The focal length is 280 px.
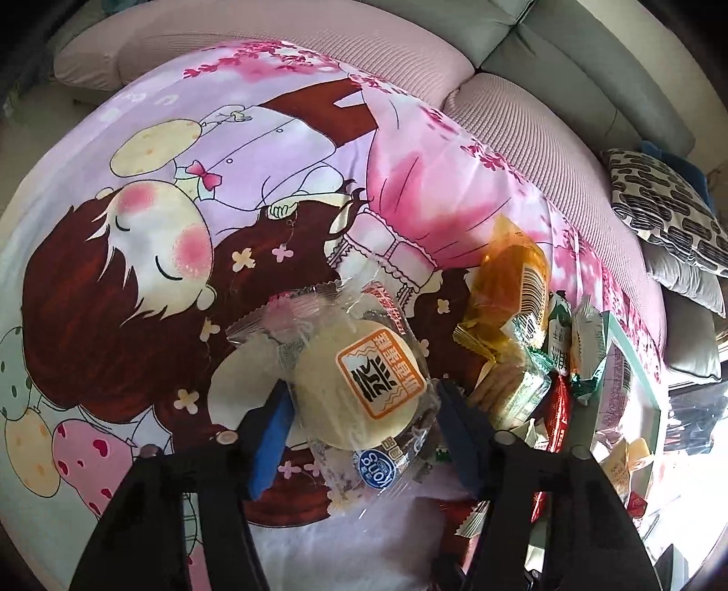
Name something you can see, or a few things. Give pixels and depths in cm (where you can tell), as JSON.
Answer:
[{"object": "cartoon-print cloth", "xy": [181, 227], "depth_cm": 12.3}, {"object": "clear-wrapped pale round cake", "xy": [359, 387]}, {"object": "pink sofa cushion", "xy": [303, 27]}, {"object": "patterned pillow", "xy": [669, 213]}]

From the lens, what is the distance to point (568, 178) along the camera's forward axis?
317 millimetres

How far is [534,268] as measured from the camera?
0.147 m

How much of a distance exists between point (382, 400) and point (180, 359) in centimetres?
9.7

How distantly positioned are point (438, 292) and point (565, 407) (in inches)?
5.18

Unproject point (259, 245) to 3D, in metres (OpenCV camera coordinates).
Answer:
(-0.055, -0.036, 0.138)

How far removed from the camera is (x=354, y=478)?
12.3 centimetres

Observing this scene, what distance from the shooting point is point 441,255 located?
6.99 inches

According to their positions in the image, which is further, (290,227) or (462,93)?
(462,93)

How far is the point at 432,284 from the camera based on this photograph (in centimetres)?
16.9

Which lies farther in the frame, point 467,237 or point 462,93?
point 462,93

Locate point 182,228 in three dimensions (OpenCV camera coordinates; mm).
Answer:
(-98, -46, 123)

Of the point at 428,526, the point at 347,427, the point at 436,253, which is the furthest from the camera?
the point at 436,253

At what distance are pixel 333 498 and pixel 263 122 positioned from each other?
0.774 feet

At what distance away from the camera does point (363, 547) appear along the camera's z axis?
0.366 feet

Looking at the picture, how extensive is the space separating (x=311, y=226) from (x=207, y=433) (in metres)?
0.121

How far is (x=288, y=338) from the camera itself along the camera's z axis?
0.352 feet

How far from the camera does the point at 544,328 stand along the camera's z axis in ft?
0.468
